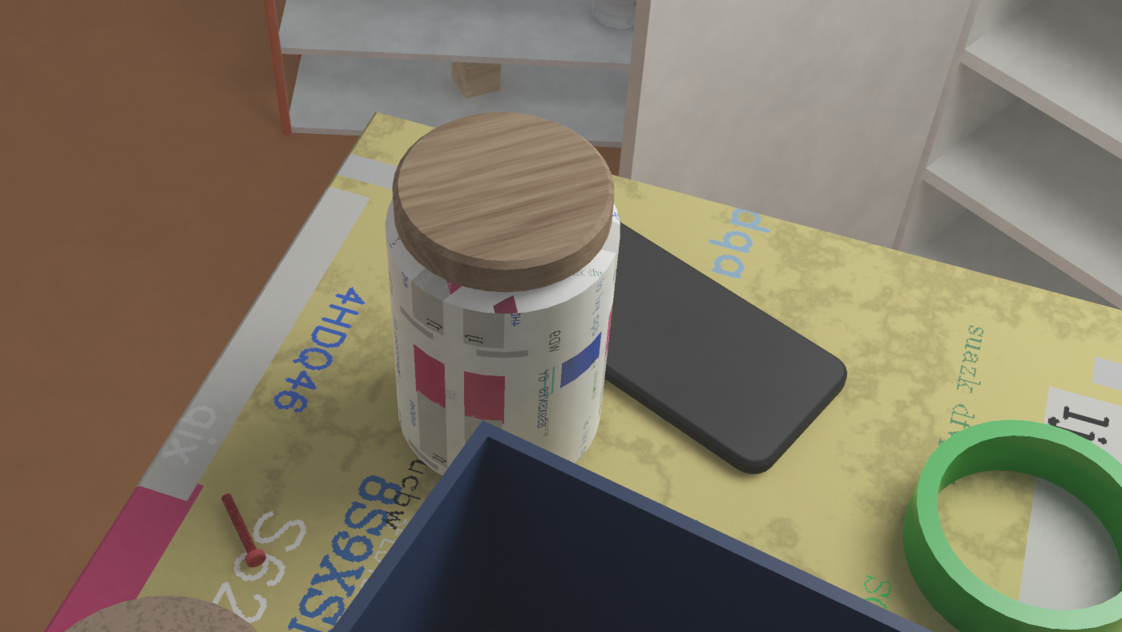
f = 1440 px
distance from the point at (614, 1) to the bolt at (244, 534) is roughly 145.3 cm
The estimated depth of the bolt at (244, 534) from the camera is 53.9 cm.
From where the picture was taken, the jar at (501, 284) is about 47.0 cm away.
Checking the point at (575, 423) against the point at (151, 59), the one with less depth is the point at (575, 423).
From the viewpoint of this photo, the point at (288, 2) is 193.8 cm away.
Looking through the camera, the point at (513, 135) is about 50.2 cm away.
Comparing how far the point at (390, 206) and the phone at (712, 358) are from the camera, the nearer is the point at (390, 206).
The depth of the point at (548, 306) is 47.8 cm.
